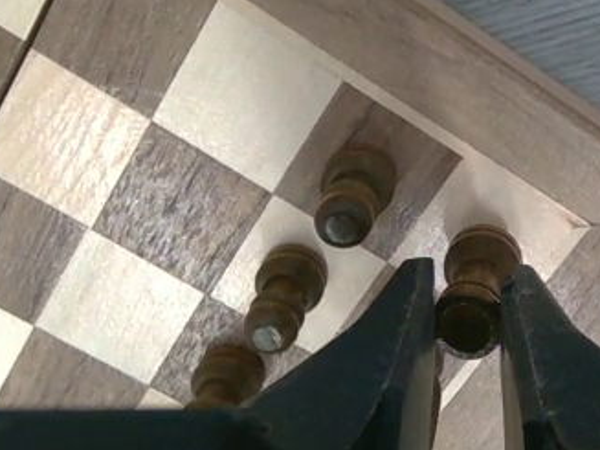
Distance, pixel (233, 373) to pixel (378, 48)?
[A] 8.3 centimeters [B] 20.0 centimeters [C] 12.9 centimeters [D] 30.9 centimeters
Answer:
A
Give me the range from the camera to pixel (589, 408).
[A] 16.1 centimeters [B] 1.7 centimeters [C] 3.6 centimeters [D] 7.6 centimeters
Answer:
D
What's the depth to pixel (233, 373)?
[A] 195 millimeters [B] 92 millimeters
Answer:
A
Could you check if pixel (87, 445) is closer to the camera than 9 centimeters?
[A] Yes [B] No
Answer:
A
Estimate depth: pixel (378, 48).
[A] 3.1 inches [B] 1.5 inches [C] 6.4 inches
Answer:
C
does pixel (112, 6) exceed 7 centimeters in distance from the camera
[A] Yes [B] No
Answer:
A
